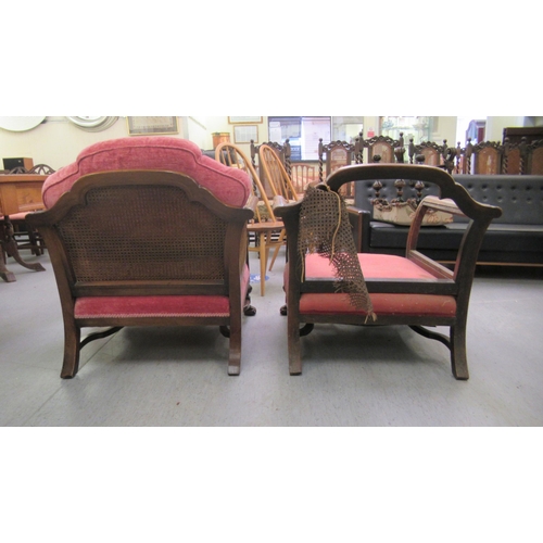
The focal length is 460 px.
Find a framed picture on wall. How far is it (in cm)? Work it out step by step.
Location: (152, 125)
Edges: (128, 126), (178, 126)
Apparent span = 178 − 128 = 50 px
True span ≈ 48.0 cm
Distance = focal length × true span ÷ apparent span = 460 × 48.0 ÷ 50 = 441.6 cm
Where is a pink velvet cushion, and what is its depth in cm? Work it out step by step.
Location: (151, 160)
Edges: (51, 175), (247, 175)
Apparent span = 247 − 51 = 196 px
True span ≈ 61.4 cm
Distance = focal length × true span ÷ apparent span = 460 × 61.4 ÷ 196 = 144.1 cm
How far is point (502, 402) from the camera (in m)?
1.459
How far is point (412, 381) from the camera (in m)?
1.561
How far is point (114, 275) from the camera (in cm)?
156.8
